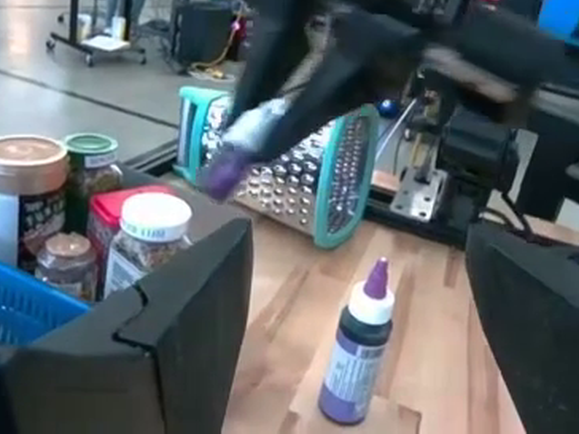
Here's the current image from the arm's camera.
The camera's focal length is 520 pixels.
**Question:** After turning the image 90 degrees counterclockwise, is the bottle at (365,323) above or below the white cap at (156,212)?
A) above B) below
**Answer:** A

**Question:** Looking through the camera, which side of the bottle at (365,323) does the white cap at (156,212) not sit on, left or right?
A) right B) left
**Answer:** A

